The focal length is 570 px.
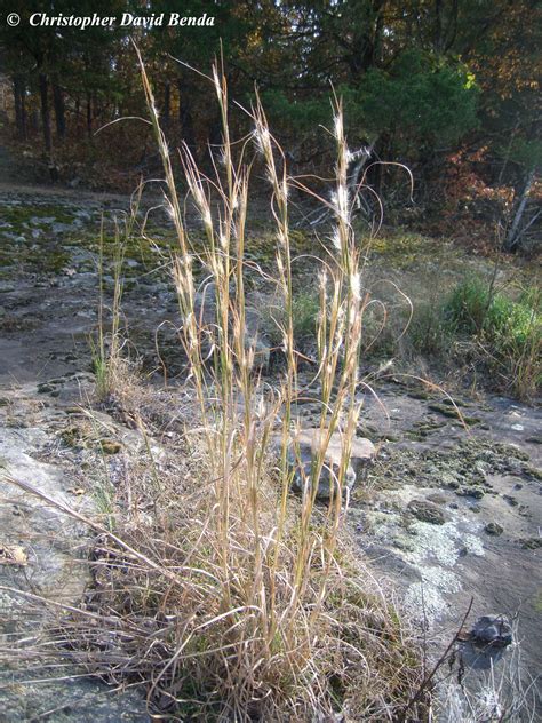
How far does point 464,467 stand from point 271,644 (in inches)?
63.8

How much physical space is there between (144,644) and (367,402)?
218 cm

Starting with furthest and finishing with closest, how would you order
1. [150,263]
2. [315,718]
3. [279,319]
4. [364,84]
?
1. [364,84]
2. [150,263]
3. [279,319]
4. [315,718]

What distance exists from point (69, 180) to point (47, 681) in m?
9.03

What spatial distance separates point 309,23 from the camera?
26.5ft

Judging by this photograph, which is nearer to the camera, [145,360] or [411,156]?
[145,360]

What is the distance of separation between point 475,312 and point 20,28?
7.57 metres

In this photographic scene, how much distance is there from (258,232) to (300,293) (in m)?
2.68

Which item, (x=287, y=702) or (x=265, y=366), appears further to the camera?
(x=265, y=366)

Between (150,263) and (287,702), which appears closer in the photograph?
(287,702)

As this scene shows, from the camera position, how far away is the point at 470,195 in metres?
9.23

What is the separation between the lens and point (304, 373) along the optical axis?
366cm

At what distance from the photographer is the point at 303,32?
8.15 metres

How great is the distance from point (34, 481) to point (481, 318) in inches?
127

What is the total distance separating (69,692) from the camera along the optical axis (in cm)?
121

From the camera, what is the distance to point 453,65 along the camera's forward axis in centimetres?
759

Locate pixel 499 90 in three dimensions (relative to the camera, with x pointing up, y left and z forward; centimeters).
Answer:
(412, -347, 870)

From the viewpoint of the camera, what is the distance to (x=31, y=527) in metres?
1.65

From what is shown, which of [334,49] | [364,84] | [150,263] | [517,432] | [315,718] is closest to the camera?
[315,718]

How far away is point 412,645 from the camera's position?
1471 millimetres

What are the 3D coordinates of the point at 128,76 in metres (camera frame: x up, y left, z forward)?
(5.06, 2.53, 10.14)

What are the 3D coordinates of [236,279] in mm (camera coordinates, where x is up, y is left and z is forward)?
(172, 73, 1199)

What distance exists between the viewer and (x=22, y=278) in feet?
15.9
